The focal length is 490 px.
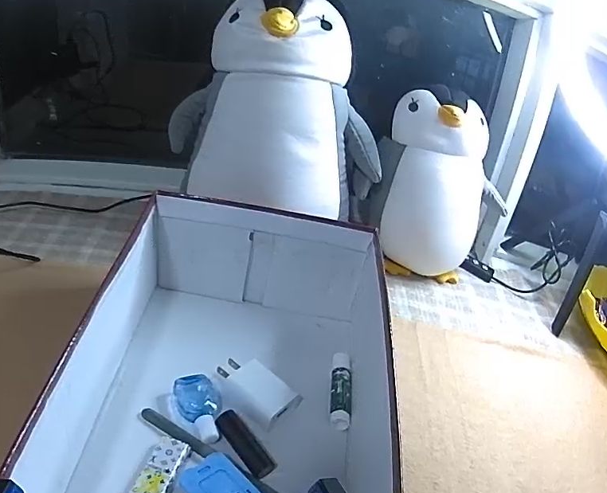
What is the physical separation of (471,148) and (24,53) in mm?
542

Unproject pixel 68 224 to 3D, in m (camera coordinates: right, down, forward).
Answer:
(-0.270, -0.034, 0.524)

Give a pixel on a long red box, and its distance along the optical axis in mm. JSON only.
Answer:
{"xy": [385, 354], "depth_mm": 296}

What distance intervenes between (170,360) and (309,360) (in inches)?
4.69

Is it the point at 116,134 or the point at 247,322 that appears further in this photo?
the point at 116,134

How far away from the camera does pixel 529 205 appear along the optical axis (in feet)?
2.05

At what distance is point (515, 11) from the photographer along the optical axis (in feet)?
1.59

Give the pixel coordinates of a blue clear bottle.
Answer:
(196, 396)

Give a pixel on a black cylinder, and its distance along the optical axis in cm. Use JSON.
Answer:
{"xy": [245, 444], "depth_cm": 31.3}

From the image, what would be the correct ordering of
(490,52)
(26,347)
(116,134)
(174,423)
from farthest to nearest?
(116,134), (490,52), (26,347), (174,423)

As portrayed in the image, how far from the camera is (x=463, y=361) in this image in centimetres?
45.9

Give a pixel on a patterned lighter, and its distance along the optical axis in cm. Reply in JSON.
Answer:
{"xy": [152, 491], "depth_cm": 26.8}

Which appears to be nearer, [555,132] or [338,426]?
[338,426]

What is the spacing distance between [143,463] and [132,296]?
134 mm

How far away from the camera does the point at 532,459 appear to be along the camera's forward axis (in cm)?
37.6

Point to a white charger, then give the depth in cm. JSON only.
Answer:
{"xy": [260, 392], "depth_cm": 34.2}

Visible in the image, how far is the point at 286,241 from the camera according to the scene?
0.42 m

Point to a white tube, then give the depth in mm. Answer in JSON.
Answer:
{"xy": [341, 388], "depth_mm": 373}

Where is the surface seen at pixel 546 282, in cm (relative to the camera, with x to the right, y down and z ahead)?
(31.8, 2.7, 58.0)

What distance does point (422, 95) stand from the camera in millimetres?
489

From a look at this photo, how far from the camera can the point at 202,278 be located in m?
0.45

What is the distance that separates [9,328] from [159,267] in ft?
0.49

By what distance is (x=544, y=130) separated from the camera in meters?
0.57
